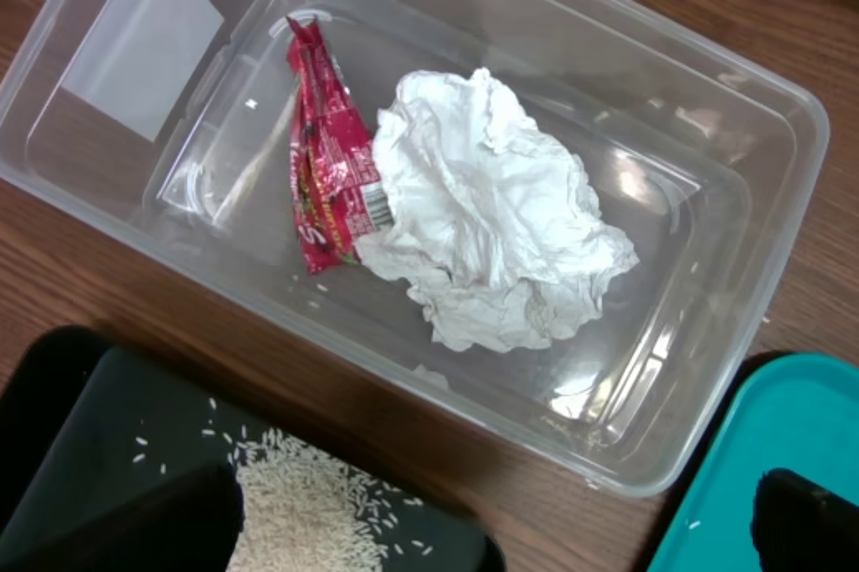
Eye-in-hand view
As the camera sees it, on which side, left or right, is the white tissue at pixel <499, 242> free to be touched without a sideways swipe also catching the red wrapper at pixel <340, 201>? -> right
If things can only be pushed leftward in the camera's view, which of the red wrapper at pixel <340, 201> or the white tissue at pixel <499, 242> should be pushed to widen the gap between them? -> the red wrapper
